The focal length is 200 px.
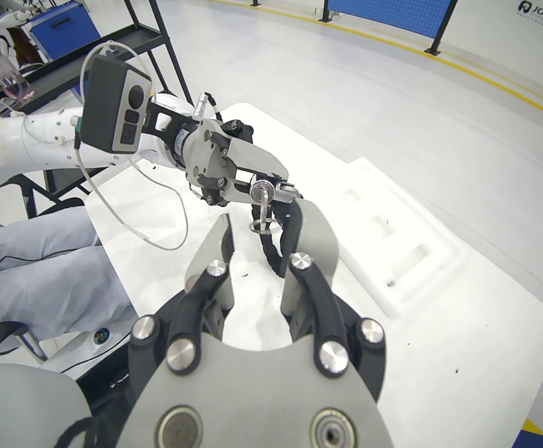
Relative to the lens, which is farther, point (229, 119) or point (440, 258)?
point (229, 119)

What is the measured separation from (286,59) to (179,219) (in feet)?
8.078

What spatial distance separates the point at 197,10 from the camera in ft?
11.416

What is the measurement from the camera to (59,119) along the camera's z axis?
0.804 ft

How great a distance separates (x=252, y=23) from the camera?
2.811 meters

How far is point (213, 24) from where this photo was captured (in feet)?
9.691

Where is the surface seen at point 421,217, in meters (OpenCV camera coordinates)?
(0.335, -0.003, 0.405)

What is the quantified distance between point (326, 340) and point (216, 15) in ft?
15.588

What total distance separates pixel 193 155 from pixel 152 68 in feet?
9.133

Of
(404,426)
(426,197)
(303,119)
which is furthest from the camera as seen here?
(303,119)

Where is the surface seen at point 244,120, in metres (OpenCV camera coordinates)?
(-0.057, -0.317, 0.656)

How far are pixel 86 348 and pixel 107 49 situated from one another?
105.6 cm

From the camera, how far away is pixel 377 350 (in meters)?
0.060

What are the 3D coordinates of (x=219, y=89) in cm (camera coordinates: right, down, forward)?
(-41.0, -125.1, 193.5)

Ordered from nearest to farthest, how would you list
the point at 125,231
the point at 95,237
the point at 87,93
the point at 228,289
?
the point at 228,289 → the point at 87,93 → the point at 125,231 → the point at 95,237

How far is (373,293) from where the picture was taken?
1.234 feet

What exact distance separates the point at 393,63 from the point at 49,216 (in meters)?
2.909

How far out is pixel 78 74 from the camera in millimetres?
681

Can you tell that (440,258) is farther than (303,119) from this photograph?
No

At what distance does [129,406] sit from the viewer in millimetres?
560

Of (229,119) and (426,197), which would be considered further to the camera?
(426,197)

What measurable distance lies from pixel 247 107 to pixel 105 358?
0.888 metres

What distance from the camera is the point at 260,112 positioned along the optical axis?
66.9 cm
